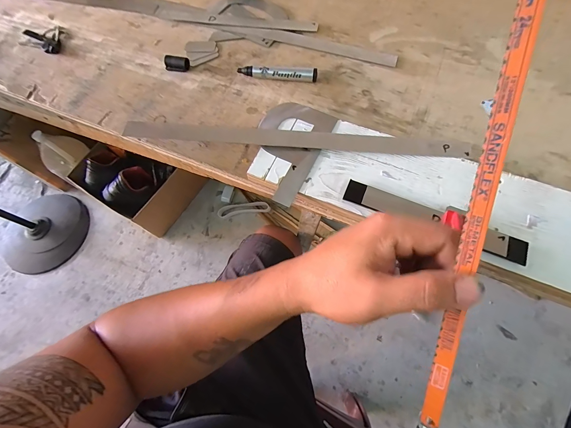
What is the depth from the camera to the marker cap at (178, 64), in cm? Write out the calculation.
Edge pixels: (164, 62), (190, 65)
Actual span across the line of sight ≈ 4.0 cm
Span in the image = sqrt((190 - 164)^2 + (65 - 62)^2) = 26 px
Focal length ≈ 290 px
Depth = focal length * actual span / span in the image = 290 * 4.0 / 26 = 44.6 cm
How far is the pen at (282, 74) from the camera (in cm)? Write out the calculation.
Edge pixels: (238, 72), (317, 75)
Actual span across the line of sight ≈ 11.7 cm
Span in the image = sqrt((317 - 238)^2 + (75 - 72)^2) = 79 px
Depth = focal length * actual span / span in the image = 290 * 11.7 / 79 = 42.9 cm
